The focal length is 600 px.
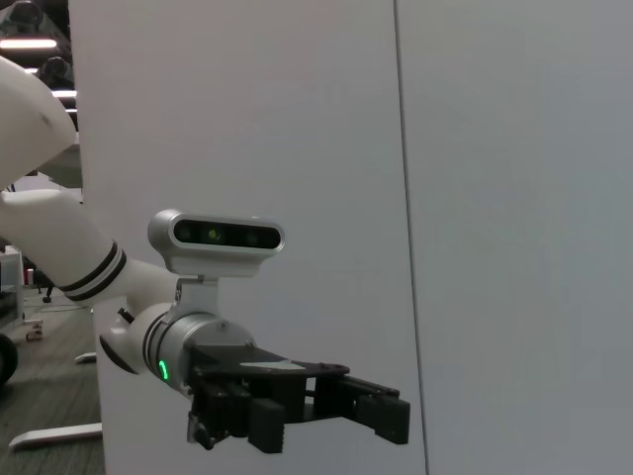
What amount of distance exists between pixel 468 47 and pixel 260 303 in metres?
0.489

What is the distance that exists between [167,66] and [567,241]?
2.126 ft

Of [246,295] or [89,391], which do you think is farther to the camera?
[89,391]

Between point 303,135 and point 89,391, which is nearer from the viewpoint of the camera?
point 303,135

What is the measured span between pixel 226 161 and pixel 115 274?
331 mm

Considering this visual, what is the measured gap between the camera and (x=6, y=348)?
302.7 centimetres

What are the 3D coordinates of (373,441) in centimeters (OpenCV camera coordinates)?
(7.3, 29.8, 88.3)

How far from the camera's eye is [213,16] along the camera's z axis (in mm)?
857

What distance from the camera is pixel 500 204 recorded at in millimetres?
910

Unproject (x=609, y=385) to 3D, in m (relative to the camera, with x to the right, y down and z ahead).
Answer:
(0.446, 0.228, 0.943)

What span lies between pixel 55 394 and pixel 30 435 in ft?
1.844

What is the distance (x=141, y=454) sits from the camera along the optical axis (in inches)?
33.02

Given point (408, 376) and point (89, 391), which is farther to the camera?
point (89, 391)

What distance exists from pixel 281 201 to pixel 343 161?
4.30 inches

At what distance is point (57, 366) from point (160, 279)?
3099 mm

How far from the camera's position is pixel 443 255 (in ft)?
2.947

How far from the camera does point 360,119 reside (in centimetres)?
88.4

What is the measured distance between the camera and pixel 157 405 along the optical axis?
84.1 centimetres

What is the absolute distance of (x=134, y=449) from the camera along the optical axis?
83.8 cm

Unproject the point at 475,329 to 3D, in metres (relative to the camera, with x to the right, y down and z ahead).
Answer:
(0.229, 0.136, 0.907)

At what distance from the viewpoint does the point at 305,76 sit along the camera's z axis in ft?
2.868
